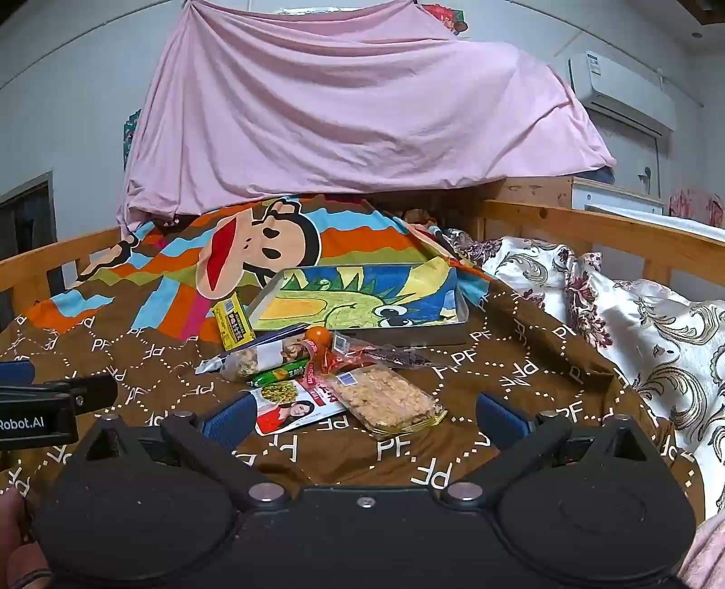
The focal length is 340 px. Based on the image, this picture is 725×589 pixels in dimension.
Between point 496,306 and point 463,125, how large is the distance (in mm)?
607

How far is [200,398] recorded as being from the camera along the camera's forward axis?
0.316 metres

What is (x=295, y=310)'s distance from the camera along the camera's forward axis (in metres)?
0.605

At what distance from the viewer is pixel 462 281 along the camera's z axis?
0.585 meters

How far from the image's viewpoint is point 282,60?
831 mm

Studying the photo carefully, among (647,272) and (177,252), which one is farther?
(177,252)

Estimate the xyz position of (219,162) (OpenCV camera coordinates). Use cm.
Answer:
(-46.9, -47.7, 92.6)

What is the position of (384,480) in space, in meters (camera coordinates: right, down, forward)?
(0.013, 0.132, 0.245)

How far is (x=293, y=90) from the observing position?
33.85 inches

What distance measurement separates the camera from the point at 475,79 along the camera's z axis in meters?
0.751

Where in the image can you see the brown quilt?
[476,363]

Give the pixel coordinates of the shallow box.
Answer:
(399, 338)

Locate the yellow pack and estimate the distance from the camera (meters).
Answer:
(234, 324), 0.476 meters

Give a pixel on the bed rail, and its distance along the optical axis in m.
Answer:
(603,231), 0.465 m

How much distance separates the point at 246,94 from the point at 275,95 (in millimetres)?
125

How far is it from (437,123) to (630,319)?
2.390 ft

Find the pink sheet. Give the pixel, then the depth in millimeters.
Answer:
[354,113], 839 millimeters

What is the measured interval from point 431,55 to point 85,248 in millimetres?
1084

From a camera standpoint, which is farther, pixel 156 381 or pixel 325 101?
pixel 325 101

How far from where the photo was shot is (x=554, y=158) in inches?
29.56

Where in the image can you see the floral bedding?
[644, 326]

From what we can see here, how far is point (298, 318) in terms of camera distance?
57.5 cm

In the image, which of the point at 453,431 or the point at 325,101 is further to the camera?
the point at 325,101
